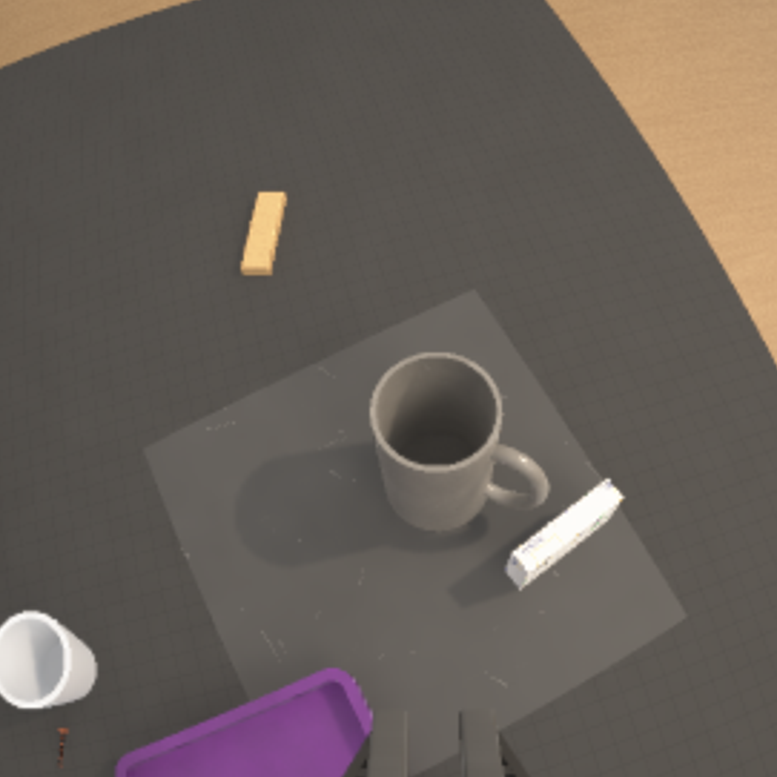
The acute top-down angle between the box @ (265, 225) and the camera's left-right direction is 85°.
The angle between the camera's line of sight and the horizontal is 63°.
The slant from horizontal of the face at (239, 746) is 1°.
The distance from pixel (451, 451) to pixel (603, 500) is 0.115 meters.
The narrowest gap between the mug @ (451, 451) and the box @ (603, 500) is 0.013 meters.
